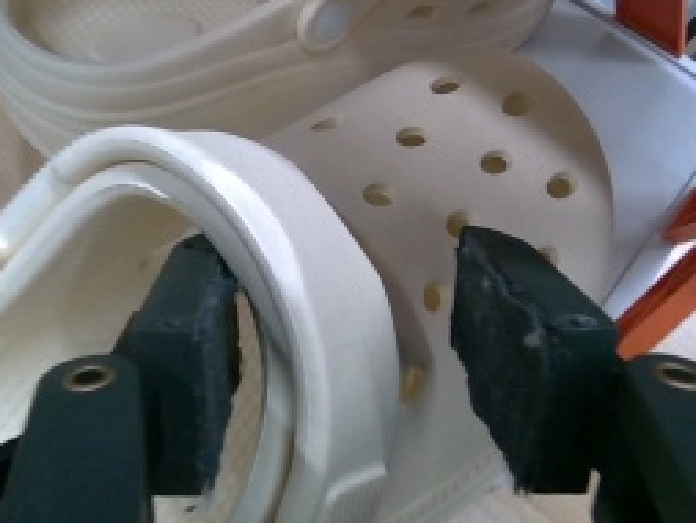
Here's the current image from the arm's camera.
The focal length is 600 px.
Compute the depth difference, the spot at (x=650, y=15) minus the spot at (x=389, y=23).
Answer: Roughly 9.6 cm.
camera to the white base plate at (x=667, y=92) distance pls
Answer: Roughly 29.9 cm.
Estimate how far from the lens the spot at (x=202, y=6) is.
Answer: Roughly 21.3 cm.
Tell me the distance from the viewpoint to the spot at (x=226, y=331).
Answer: Roughly 8.2 cm.
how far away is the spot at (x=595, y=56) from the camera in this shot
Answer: Roughly 30.2 cm.
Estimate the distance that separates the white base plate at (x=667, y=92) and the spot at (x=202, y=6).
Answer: Roughly 22.5 cm.
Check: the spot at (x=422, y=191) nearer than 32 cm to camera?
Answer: Yes.
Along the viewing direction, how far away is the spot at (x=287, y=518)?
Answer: Roughly 7.9 cm.
